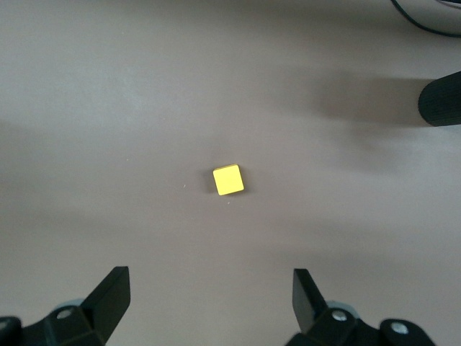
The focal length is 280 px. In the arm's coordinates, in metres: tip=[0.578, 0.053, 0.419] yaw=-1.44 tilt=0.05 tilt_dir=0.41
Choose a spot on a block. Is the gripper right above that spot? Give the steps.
Block: pixel (227, 178)
Where the gripper would land: (227, 192)
Offset right in the picture ≈ 0.000 m
Offset up in the picture ≈ 0.026 m
Picture right, in the arm's axes = (cos(yaw), sin(yaw)) = (cos(-1.44), sin(-1.44)) = (0.130, -0.991)
Picture up, in the arm's axes = (-sin(yaw), cos(yaw)) = (0.991, 0.130)
Move = offset right × picture right + offset up × picture up = 0.000 × (0.130, -0.991) + 0.026 × (0.991, 0.130) = (0.026, 0.003) m
Goal = tip + move = (0.578, 0.053) + (0.026, 0.003) = (0.604, 0.056) m
Distance to move = √(0.026² + 0.003²) = 0.026 m
Lined up (within 0.02 m)? 0.026 ≥ 0.02, so no
